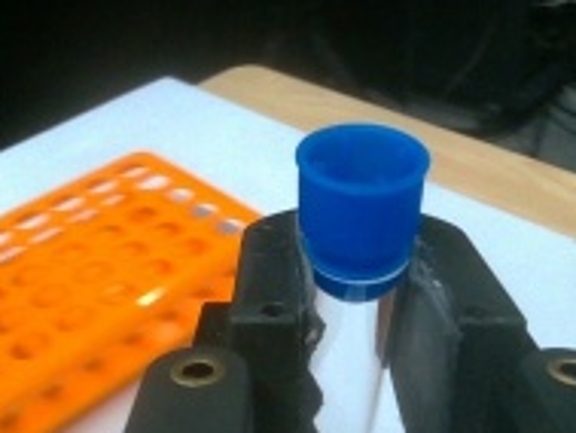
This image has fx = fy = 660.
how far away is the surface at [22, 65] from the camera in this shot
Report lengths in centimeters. around 116.5 cm
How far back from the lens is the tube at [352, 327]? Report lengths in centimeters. around 8.4 cm
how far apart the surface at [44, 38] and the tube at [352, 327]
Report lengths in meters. around 1.240 m
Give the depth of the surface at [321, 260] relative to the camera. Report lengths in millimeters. around 78 mm
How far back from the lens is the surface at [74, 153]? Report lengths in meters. around 0.521 m
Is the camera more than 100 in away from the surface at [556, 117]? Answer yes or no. no
